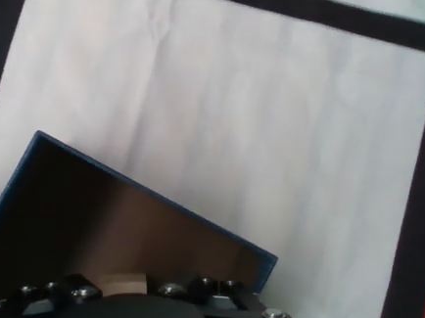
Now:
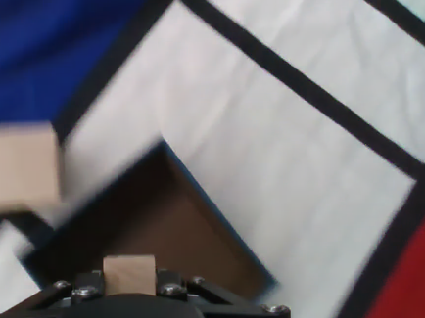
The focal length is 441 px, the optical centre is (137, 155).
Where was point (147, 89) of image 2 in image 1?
[43, 79]
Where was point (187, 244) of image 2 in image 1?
[169, 256]
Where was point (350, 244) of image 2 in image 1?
[387, 173]
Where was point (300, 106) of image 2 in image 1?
[249, 19]
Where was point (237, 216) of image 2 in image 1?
[221, 195]
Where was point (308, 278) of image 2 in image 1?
[348, 240]
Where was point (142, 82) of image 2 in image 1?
[33, 72]
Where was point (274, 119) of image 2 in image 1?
[222, 50]
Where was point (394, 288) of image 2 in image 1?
out of view
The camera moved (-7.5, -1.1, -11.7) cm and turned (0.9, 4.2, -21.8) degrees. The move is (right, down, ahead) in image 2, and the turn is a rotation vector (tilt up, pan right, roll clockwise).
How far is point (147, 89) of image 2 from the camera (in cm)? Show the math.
Match in image 1: (43, 79)
Lens distortion: small
Without the rotation = (43, 79) rotated by (-0.9, -4.2, 21.8) degrees = (44, 49)
Parallax in x = 44 − 147 = -103 px
Pixels from centre = 44 − 137 = -93 px
Depth = (focal length × move right − pixels from centre × move ahead) ÷ parallax = (441 × (-7.5) − (-93) × (-11.7)) ÷ (-103) = (-3307.5 − 1088.1) ÷ (-103) = -4395.6 ÷ (-103) = 42.7 cm
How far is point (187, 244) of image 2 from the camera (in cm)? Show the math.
Match in image 1: (169, 256)
Lens distortion: small
Without the rotation = (169, 256) rotated by (-0.9, -4.2, 21.8) degrees = (96, 262)
Parallax in x = 96 − 187 = -91 px
Pixels from centre = 96 − 137 = -41 px
Depth = (focal length × move right − pixels from centre × move ahead) ÷ parallax = (441 × (-7.5) − (-41) × (-11.7)) ÷ (-91) = (-3307.5 − 479.7) ÷ (-91) = -3787.2 ÷ (-91) = 41.6 cm
